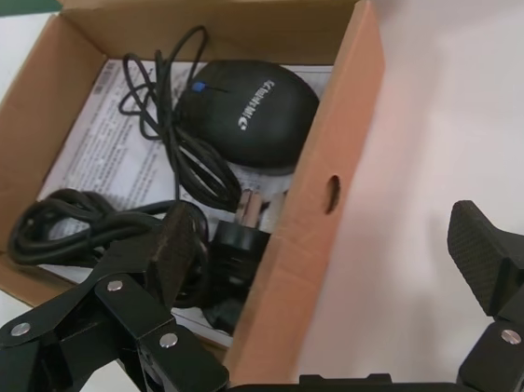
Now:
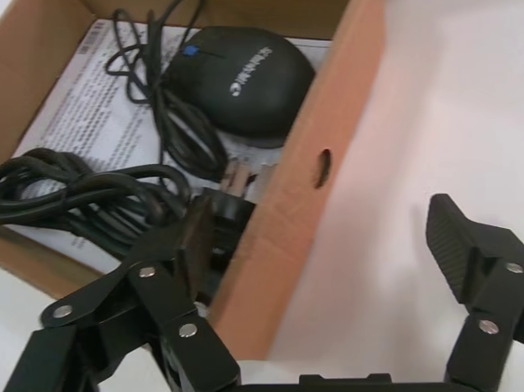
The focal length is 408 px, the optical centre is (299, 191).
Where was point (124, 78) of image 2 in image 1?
[137, 117]
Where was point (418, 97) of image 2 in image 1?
[420, 115]
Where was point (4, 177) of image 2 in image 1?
[31, 218]
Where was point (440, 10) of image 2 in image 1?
[436, 28]
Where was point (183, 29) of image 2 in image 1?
[190, 64]
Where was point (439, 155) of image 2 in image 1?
[445, 171]
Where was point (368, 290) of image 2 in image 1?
[385, 309]
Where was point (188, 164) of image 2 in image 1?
[203, 196]
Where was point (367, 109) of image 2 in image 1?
[372, 130]
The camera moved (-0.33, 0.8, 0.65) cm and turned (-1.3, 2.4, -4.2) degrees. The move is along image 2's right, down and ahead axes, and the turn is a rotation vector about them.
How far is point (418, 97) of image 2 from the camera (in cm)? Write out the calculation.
In image 1: (420, 115)
Lens distortion: small
Without the rotation = (420, 115) rotated by (1.3, -2.4, 4.2) degrees = (408, 115)
Shift in y = 115 - 97 = 18 px
Pixels from centre = 115 - 191 = -76 px
Depth = (focal length · move down - pixels from centre · move ahead) / shift = (408 · 0.8 - (-76) · 0.65) / 18 = (326.4 - (-49.4)) / 18 = 375.8 / 18 = 20.9 cm
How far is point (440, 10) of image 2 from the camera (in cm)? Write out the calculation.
In image 1: (436, 28)
Lens distortion: small
Without the rotation = (436, 28) rotated by (1.3, -2.4, 4.2) degrees = (430, 29)
Shift in y = 29 - 10 = 19 px
Pixels from centre = 29 - 191 = -162 px
Depth = (focal length · move down - pixels from centre · move ahead) / shift = (408 · 0.8 - (-162) · 0.65) / 19 = (326.4 - (-105.3)) / 19 = 431.7 / 19 = 22.7 cm
